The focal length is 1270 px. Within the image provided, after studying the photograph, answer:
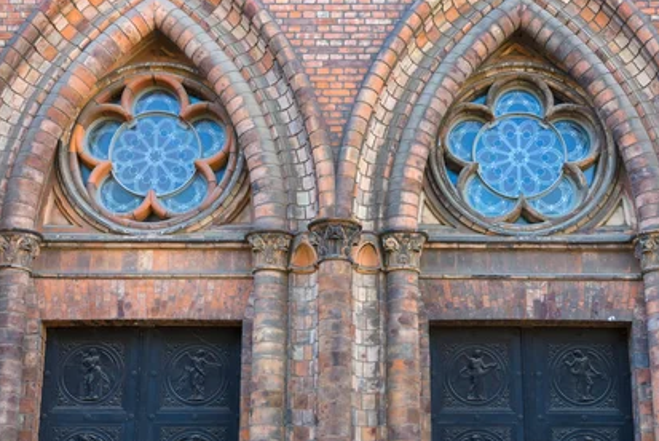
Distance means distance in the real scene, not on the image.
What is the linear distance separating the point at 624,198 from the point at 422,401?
8.47 feet

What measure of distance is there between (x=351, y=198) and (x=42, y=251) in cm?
267

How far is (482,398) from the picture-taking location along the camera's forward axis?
10.5m

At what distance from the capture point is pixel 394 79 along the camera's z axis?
10952 millimetres

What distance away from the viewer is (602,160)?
11.2 m

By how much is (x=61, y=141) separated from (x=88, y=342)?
1.79 m

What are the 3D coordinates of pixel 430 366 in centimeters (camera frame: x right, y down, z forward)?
(84, 121, 1053)

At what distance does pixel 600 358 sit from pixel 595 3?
3142 mm

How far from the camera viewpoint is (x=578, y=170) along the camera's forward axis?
11.1m

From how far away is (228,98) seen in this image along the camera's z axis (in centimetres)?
1092

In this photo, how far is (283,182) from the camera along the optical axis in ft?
35.0

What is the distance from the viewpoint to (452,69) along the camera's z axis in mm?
10946

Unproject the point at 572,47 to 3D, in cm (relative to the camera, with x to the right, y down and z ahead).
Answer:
(213, -152, 1110)

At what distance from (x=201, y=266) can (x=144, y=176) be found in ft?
3.59

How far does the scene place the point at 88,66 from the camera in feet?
36.3

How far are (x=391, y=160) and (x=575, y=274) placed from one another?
1.82m

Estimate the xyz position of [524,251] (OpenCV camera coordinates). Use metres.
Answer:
(1.65, 0.26, 10.71)

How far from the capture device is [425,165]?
10.8 metres
